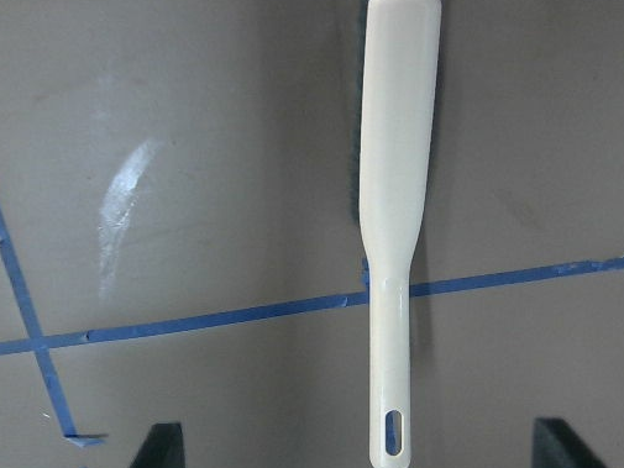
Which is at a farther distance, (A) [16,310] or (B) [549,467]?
(A) [16,310]

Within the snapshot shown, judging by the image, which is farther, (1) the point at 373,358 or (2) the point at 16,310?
(2) the point at 16,310

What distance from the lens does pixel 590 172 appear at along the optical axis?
1.251 ft

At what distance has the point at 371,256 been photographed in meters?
0.355

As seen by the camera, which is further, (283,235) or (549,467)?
(283,235)

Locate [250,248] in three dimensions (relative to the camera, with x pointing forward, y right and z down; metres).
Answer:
(0.390, -0.042, 0.010)

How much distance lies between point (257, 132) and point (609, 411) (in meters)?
0.348

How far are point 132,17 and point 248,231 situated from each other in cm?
14.9

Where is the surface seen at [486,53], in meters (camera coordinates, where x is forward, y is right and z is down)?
(0.352, 0.107, -0.111)

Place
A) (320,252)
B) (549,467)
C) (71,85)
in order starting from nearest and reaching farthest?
(549,467) → (71,85) → (320,252)

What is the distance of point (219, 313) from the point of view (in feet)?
1.331

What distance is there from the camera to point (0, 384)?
418 mm

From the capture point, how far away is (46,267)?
0.388 metres

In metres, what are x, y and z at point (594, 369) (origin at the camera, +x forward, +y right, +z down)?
(0.436, 0.215, 0.103)

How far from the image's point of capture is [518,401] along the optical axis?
44.4 cm

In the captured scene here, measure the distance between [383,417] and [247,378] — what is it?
12.2cm

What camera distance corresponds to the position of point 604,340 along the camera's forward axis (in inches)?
16.83

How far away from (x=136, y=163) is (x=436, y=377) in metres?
0.265

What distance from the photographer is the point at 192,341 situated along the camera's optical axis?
41.3cm

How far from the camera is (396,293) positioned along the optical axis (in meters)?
0.356

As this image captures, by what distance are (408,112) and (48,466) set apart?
38.0 centimetres

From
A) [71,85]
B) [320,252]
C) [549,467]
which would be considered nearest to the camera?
[549,467]

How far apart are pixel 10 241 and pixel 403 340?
0.266 metres
